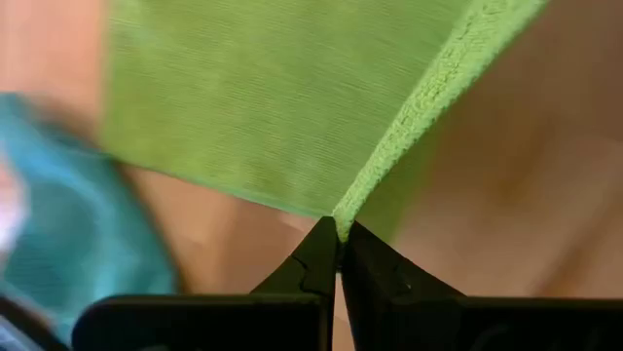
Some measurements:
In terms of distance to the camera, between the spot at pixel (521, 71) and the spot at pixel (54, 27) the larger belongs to the spot at pixel (54, 27).
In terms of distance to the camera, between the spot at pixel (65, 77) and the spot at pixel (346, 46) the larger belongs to the spot at pixel (65, 77).
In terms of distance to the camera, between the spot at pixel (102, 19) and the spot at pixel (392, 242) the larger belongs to the spot at pixel (102, 19).
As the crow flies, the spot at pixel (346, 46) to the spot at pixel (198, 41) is 92 millimetres.
